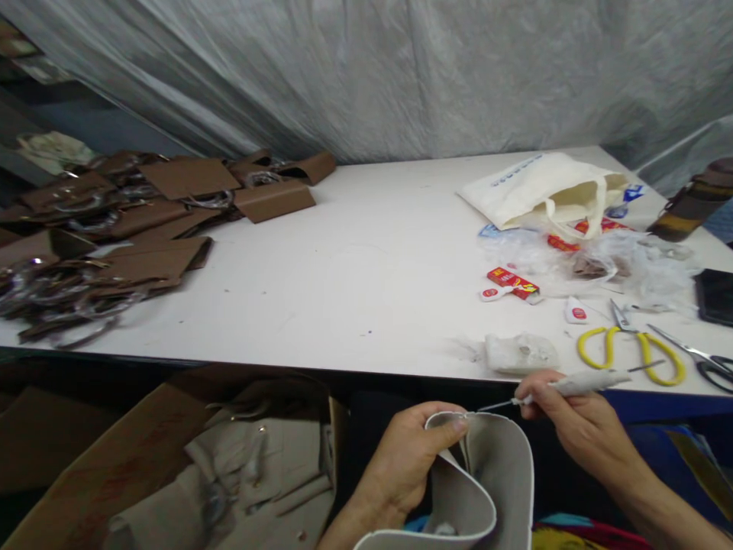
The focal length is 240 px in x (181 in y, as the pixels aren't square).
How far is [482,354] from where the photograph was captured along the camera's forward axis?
0.34 meters

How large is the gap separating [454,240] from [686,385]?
54.2 cm

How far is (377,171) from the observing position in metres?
1.16

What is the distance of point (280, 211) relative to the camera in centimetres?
96.1

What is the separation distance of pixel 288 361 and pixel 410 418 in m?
0.29

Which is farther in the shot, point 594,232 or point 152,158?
point 152,158

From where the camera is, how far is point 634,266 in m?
0.35

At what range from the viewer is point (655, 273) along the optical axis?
315mm

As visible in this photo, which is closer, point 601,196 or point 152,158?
point 601,196

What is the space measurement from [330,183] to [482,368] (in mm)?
1124

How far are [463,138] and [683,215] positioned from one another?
3.086 ft

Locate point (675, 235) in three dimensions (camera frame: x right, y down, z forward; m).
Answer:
(0.708, -0.124, 0.405)

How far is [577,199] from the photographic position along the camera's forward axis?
586 millimetres

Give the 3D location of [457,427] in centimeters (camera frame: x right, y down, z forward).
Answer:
(9.9, 22.0, 24.3)

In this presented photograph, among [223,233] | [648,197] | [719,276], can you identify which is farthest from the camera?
[223,233]

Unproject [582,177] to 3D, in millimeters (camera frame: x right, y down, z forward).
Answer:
(530, -325, 494)

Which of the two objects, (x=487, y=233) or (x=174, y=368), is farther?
(x=174, y=368)

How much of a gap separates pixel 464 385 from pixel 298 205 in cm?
92.3

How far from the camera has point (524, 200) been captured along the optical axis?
55.4cm

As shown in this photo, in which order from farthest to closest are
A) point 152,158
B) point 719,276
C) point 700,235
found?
point 152,158
point 700,235
point 719,276

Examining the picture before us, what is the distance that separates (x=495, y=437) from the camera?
0.813 ft

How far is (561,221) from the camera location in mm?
537

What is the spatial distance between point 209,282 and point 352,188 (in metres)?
0.69
